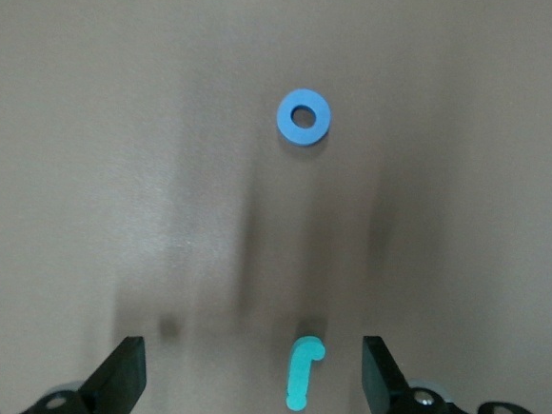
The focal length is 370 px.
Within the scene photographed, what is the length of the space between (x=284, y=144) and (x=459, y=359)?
13.5cm

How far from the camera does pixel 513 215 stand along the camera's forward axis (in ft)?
0.590

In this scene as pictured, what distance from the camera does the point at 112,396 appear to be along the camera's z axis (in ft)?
0.400

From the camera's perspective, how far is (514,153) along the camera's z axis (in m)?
0.180

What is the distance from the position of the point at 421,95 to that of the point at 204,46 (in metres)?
0.107

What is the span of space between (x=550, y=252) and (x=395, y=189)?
0.084 m

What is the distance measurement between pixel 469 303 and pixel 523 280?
0.030 metres

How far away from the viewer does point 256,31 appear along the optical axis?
17.5 cm

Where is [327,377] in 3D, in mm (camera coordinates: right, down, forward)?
(25, 82, 177)

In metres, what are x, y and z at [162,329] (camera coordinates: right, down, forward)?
(-0.054, 0.058, 0.174)

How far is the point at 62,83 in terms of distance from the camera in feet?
0.562

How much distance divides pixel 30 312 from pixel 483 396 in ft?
0.724

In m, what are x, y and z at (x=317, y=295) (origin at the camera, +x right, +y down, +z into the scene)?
(0.020, 0.042, 0.176)

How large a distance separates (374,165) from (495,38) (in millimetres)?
88

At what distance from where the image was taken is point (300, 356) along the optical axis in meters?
0.169

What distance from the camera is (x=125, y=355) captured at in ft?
0.436

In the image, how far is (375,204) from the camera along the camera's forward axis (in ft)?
0.581

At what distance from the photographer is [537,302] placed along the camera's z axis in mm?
180
